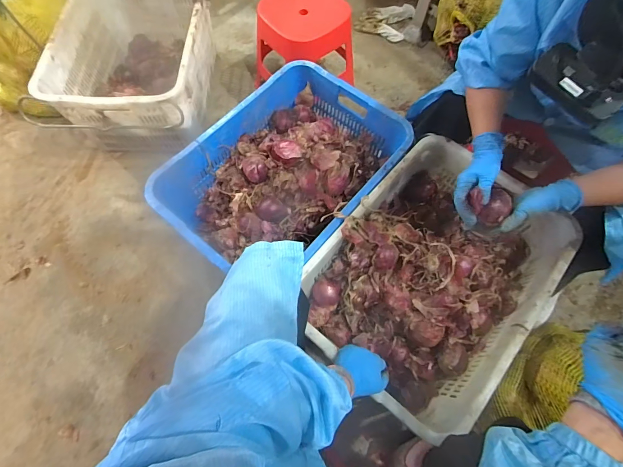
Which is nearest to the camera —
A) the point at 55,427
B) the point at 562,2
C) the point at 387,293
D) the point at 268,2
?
the point at 562,2

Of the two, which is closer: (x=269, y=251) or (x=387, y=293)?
(x=269, y=251)

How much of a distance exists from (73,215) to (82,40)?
590 millimetres

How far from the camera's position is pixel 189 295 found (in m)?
0.996

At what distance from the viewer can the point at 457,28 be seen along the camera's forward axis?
1.174m

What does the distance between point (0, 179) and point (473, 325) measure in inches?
62.51

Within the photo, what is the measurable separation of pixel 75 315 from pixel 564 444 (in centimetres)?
115.9

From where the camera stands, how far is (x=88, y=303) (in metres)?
0.995

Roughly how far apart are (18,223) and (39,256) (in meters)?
0.163

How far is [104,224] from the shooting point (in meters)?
1.099

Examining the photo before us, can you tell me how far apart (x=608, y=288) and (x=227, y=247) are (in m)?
1.277

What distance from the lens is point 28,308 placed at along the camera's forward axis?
38.76 inches

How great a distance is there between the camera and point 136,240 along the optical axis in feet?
3.496

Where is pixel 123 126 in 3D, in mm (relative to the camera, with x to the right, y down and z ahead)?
(-592, -338, 1045)

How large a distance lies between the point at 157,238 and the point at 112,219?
189mm

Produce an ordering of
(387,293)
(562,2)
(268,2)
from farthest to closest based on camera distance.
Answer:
1. (268,2)
2. (387,293)
3. (562,2)

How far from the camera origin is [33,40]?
103.8cm

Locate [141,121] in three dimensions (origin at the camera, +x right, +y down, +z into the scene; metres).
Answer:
(-0.518, -0.341, 1.008)

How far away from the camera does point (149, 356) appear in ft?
3.087

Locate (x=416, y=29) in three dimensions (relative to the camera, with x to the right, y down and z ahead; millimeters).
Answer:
(447, -868, 1406)

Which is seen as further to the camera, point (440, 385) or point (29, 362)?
point (29, 362)

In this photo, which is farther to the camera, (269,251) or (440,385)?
(440,385)

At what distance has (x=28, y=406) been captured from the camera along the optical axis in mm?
892
